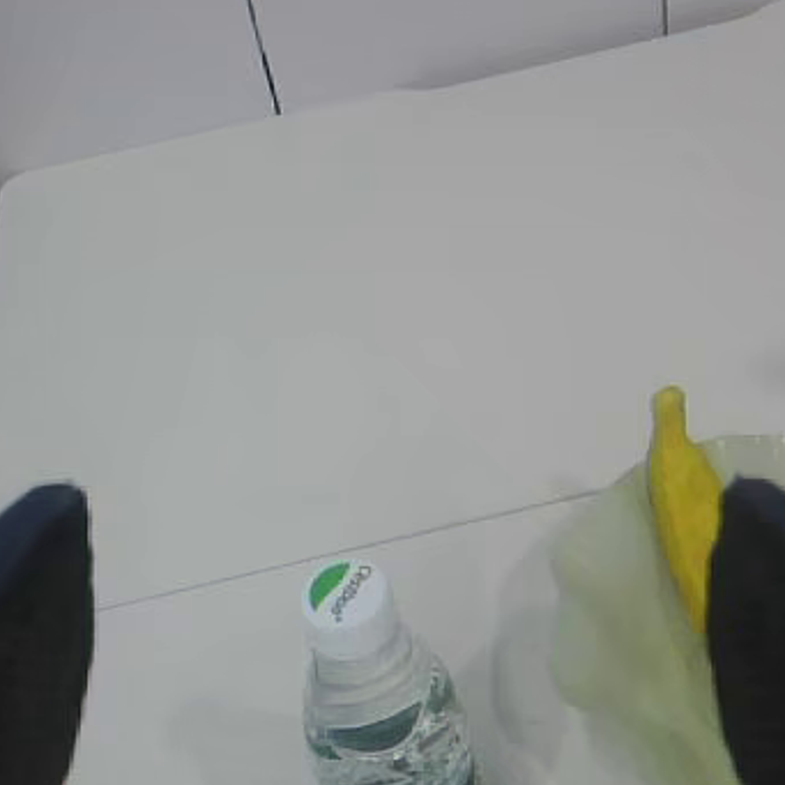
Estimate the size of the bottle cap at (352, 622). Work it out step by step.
Real span: about 3.1 cm
Edges: (352, 560), (352, 657)
Span in pixels = 657 - 560 = 97 px
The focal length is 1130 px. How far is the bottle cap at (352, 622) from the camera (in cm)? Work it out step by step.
Depth = focal length * real span / span in pixels = 1130 * 3.1 / 97 = 36.1 cm
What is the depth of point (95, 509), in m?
0.711
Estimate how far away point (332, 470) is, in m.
0.702
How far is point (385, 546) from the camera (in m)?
0.642
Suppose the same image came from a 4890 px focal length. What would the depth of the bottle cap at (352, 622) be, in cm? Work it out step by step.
Depth = focal length * real span / span in pixels = 4890 * 3.1 / 97 = 156.3 cm
